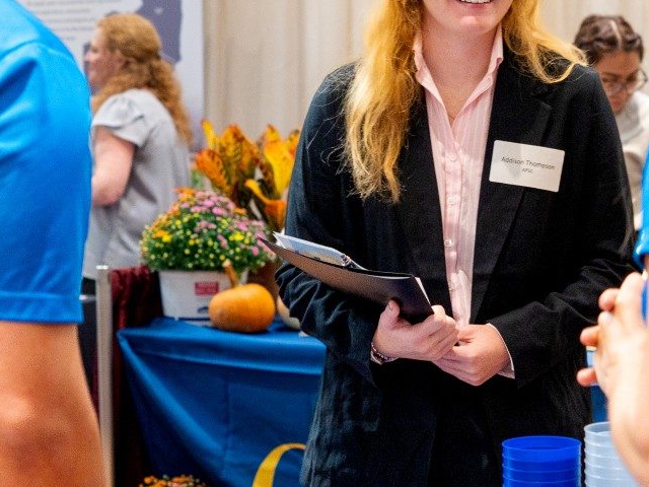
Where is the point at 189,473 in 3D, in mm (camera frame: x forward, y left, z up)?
(4194, 416, -709)

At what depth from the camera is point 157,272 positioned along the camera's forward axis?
427 centimetres

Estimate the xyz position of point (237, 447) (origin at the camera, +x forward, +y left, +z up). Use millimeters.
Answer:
(4038, 257, -609)

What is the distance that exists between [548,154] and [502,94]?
145 mm

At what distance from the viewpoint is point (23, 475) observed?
3.40 feet

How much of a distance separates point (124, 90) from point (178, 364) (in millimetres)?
1288

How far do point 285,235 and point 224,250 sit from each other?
1.99m

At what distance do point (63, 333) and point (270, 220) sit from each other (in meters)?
3.04

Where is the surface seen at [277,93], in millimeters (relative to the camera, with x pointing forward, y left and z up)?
(6188, 218, 693)

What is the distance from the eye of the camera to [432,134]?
2.28 metres

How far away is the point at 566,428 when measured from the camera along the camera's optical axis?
227 cm

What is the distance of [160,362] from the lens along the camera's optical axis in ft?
13.7

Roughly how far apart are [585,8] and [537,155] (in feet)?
11.1

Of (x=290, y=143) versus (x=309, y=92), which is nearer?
(x=290, y=143)

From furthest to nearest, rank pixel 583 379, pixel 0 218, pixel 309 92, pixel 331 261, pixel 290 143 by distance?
1. pixel 309 92
2. pixel 290 143
3. pixel 331 261
4. pixel 583 379
5. pixel 0 218

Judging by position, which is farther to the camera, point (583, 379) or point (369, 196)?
point (369, 196)

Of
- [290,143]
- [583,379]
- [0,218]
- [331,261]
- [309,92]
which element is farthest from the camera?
[309,92]

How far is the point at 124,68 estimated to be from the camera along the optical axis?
197 inches

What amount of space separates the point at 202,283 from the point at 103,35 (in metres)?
1.36

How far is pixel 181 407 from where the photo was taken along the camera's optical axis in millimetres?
4132

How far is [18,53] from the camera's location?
1.04 metres

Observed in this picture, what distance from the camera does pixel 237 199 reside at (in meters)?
4.19

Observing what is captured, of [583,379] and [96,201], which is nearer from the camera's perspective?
[583,379]
